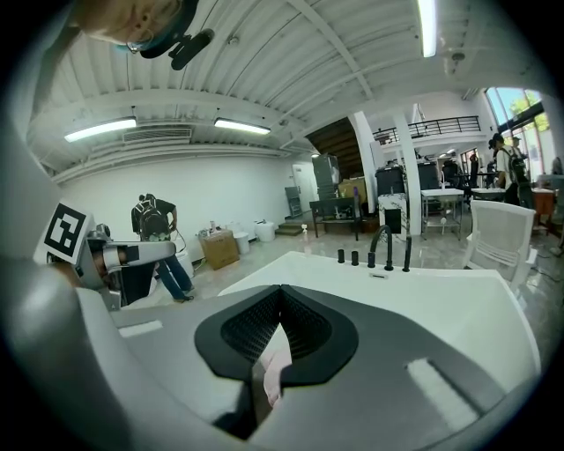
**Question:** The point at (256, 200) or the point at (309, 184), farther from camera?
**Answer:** the point at (309, 184)

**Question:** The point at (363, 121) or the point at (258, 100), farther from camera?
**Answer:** the point at (363, 121)

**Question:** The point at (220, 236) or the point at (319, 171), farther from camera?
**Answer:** the point at (319, 171)

